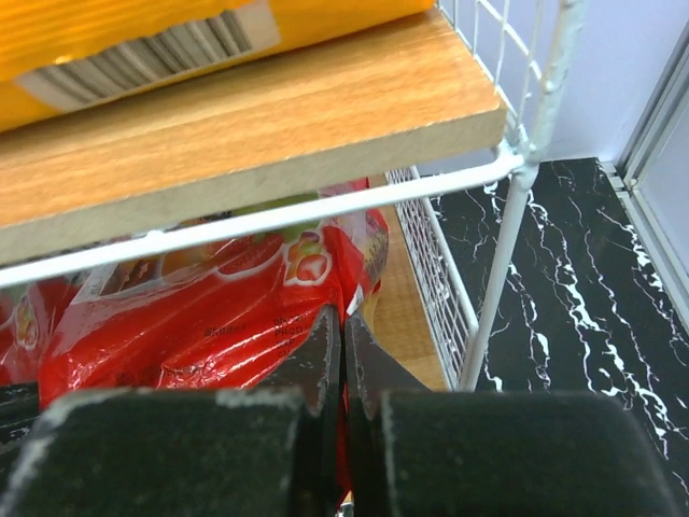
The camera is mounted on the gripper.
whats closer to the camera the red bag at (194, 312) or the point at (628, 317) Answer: red bag at (194, 312)
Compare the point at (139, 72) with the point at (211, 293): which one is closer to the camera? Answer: point at (139, 72)
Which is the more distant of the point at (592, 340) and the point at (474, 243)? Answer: point at (474, 243)
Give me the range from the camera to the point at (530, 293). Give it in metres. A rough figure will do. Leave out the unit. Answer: 0.50
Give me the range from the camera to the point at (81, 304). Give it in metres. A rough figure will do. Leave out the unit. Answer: 0.14
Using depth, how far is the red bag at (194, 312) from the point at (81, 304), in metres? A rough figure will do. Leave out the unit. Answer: 0.04
